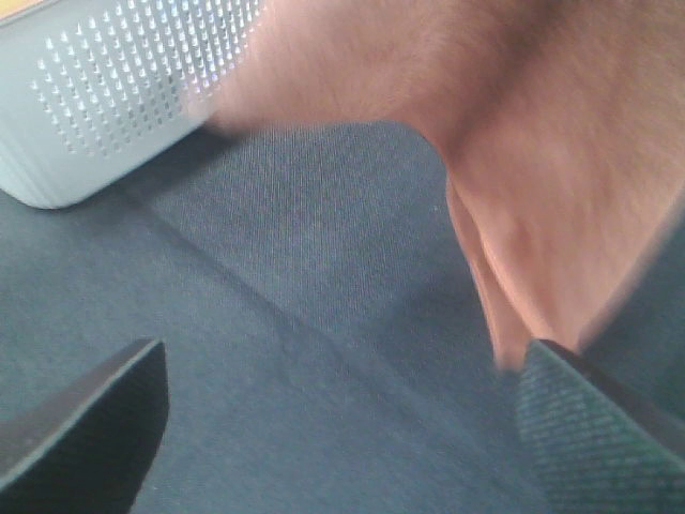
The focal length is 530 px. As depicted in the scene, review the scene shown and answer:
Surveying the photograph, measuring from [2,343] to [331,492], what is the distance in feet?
0.746

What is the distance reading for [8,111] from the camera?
1.020 ft

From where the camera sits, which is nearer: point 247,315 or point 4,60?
point 4,60

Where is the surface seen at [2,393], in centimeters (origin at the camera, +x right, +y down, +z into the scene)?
(-20.5, 9.4, 32.7)

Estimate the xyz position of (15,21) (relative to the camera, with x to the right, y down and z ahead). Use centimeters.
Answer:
(-17.0, -11.2, 28.0)

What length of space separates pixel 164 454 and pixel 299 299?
0.397 ft

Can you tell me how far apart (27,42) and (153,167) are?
0.140 m

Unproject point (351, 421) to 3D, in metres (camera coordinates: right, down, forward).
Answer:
(0.005, 0.108, 0.316)

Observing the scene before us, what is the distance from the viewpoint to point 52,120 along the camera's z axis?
334 millimetres

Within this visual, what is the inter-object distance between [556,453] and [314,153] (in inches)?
13.80

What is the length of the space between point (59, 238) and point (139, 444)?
33.3 cm

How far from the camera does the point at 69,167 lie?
366 millimetres

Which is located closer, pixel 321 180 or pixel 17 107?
pixel 17 107

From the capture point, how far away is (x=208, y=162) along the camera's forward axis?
42.4 centimetres

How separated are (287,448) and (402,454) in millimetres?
66

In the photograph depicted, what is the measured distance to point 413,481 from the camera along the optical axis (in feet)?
0.980

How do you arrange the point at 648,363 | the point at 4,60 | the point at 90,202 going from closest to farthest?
the point at 4,60 < the point at 648,363 < the point at 90,202

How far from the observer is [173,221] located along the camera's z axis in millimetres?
394

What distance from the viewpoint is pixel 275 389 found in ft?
1.071

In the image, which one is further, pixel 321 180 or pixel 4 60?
pixel 321 180

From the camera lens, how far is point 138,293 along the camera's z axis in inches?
14.26

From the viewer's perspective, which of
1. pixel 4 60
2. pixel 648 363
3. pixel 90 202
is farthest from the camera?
pixel 90 202

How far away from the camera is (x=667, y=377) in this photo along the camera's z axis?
0.330 m
